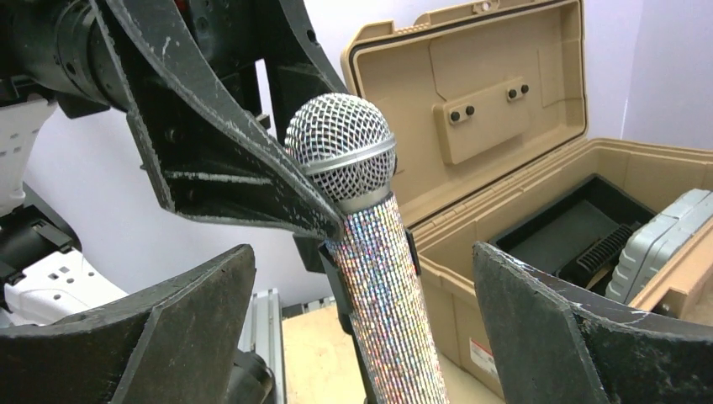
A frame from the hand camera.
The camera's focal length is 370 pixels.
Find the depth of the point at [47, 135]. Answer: Around 499 millimetres.
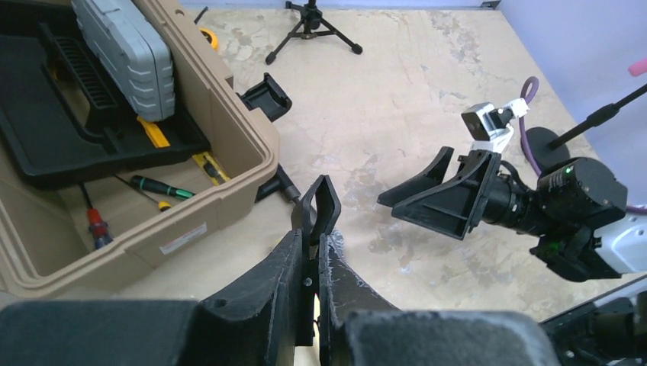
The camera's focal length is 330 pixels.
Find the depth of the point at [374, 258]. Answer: Around 494 millimetres.
